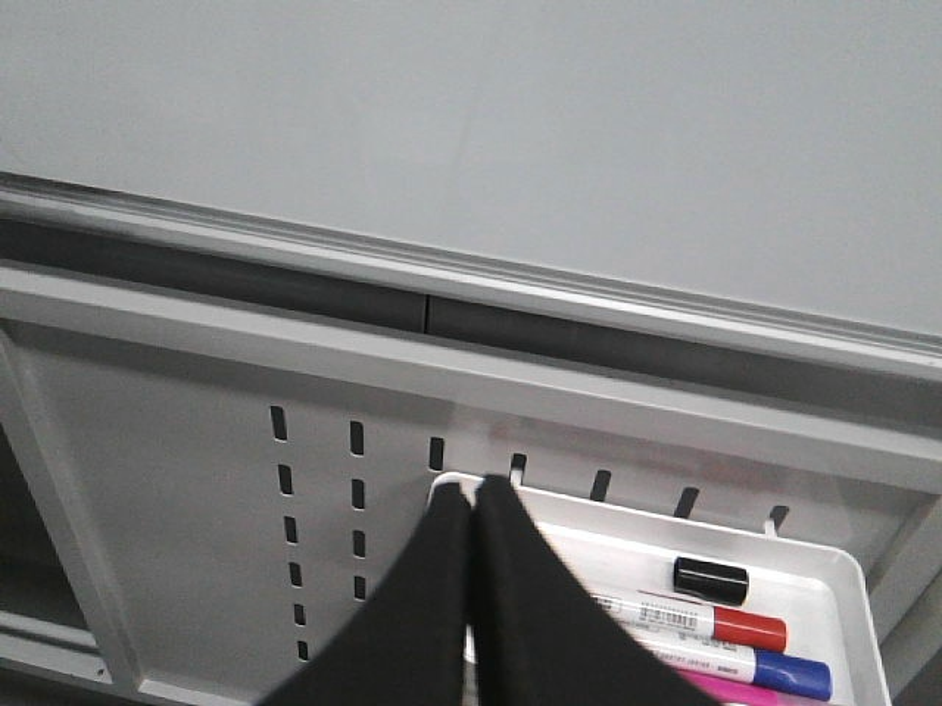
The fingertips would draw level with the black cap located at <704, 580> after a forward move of 0.175 metres.
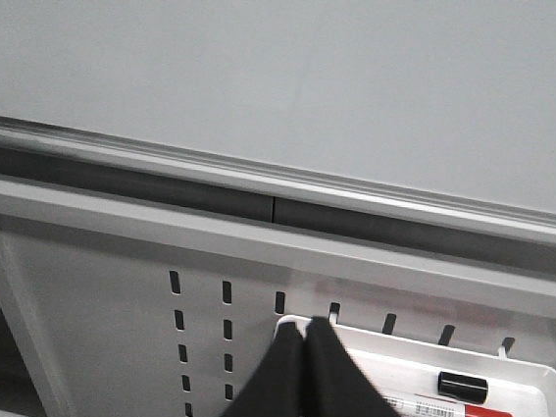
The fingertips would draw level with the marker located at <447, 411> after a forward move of 0.158 metres.
